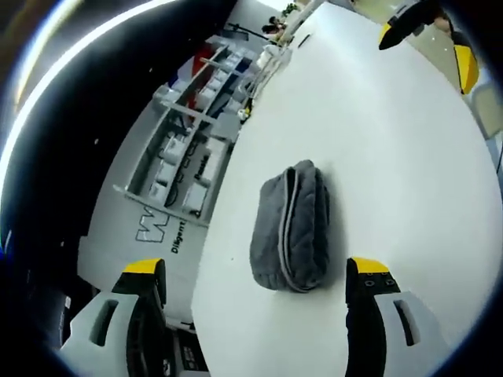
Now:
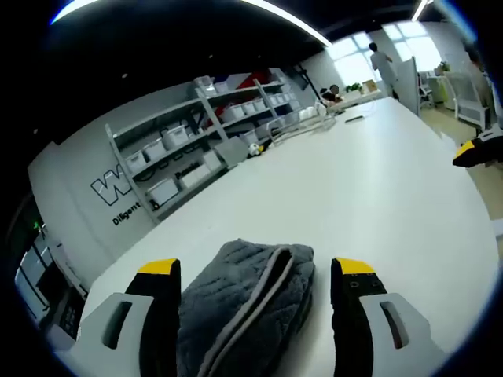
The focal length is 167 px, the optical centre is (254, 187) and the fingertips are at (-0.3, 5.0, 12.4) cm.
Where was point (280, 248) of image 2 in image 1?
[287, 170]
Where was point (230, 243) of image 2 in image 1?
[263, 185]
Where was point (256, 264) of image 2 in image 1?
[280, 187]
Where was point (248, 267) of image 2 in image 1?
[277, 190]
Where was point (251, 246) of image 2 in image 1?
[273, 179]
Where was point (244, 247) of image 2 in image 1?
[270, 182]
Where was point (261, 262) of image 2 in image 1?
[281, 183]
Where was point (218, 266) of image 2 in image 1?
[263, 203]
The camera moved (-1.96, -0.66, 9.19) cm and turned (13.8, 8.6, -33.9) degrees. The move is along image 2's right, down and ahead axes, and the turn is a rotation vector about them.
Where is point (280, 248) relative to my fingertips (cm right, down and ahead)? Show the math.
In image 1: (287, 170)
Lens distortion: too large to triangulate
Estimated depth ~ 13.6 cm
Right of the camera ~ 2.2 cm
Down from the camera ~ 5.3 cm
Offset = (right, down, depth) - fingertips = (2.2, 5.3, 13.6) - (-0.3, 5.0, 12.4) = (2.5, 0.3, 1.2) cm
Between the fingers? maybe
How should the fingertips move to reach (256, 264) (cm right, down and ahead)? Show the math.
In image 1: (280, 187)
Lens distortion: too large to triangulate
Estimated depth ~ 13.6 cm
Right of the camera ~ 0.2 cm
Down from the camera ~ 6.7 cm
Offset = (right, down, depth) - fingertips = (0.2, 6.7, 13.6) - (-0.3, 5.0, 12.4) = (0.5, 1.7, 1.2) cm
Between the fingers? maybe
